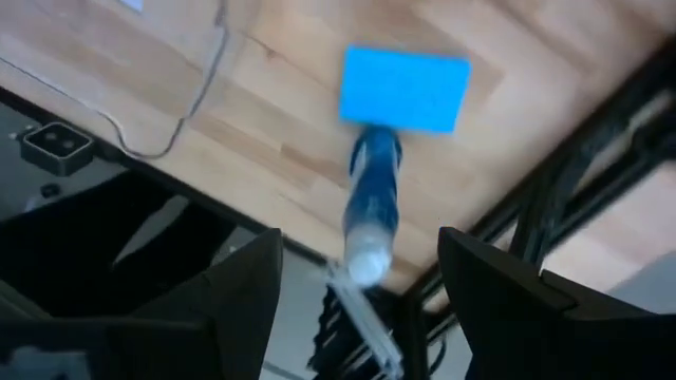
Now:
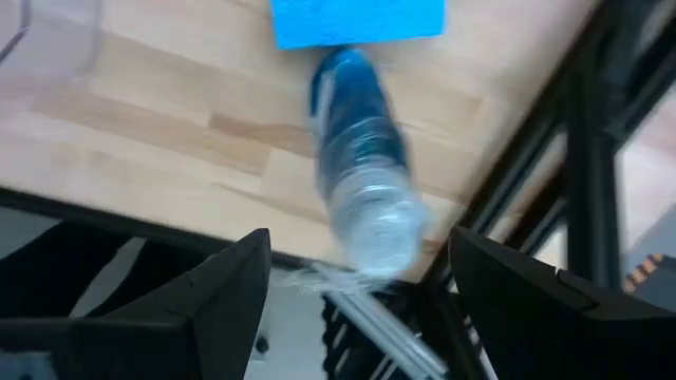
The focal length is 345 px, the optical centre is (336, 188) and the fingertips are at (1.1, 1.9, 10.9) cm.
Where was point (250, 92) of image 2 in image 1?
[314, 137]
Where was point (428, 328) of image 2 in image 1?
[398, 328]
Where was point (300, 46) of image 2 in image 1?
[355, 121]
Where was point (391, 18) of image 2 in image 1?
[418, 116]
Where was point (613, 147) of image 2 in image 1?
[544, 239]
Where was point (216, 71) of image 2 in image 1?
[294, 119]
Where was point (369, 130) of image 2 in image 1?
[377, 203]
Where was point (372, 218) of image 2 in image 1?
[365, 255]
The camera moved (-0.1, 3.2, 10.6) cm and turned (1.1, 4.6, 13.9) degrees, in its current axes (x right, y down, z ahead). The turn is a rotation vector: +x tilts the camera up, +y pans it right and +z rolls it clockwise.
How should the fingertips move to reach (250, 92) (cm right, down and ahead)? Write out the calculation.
Same point in image 1: (314, 137)
Lens distortion: small
Without the rotation = (314, 137) rotated by (-1.1, -4.6, -13.9) degrees = (275, 153)
Disparity in y = 153 - 92 = 61 px
Pixels from centre = 153 - 188 = -35 px
Depth = (focal length · move down - pixels from centre · move ahead) / disparity = (345 · 3.2 - (-35) · 10.6) / 61 = (1104 - (-371)) / 61 = 1475 / 61 = 24.2 cm
Right of the camera = (x - centre x) · depth / focal length = (250 - 336) · 24.2 / 345 = -6.0 cm
Down from the camera = (y - centre y) · depth / focal length = (92 - 188) · 24.2 / 345 = -6.7 cm
Offset = (right, down, depth) - fingertips = (-6.0, -6.7, 24.2) - (1.1, 1.9, 10.9) = (-7.1, -8.6, 13.3) cm
Is that point where the fingertips would close? no
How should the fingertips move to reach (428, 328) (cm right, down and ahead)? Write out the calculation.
Same point in image 1: (398, 328)
Lens distortion: small
Without the rotation = (398, 328) rotated by (-1.1, -4.6, -13.9) degrees = (403, 318)
Disparity in x = 403 - 428 = -25 px
Pixels from centre = 403 - 336 = 67 px
Depth = (focal length · move right - pixels from centre · move ahead) / disparity = (345 · (-0.1) - 67 · 10.6) / (-25) = (-34.5 - 710.2) / (-25) = -744.7 / (-25) = 29.8 cm
Right of the camera ≈ 8.0 cm
Down from the camera ≈ 12.3 cm
Offset = (right, down, depth) - fingertips = (8.0, 12.3, 29.8) - (1.1, 1.9, 10.9) = (6.9, 10.4, 18.9) cm
Is that point where the fingertips would close? no
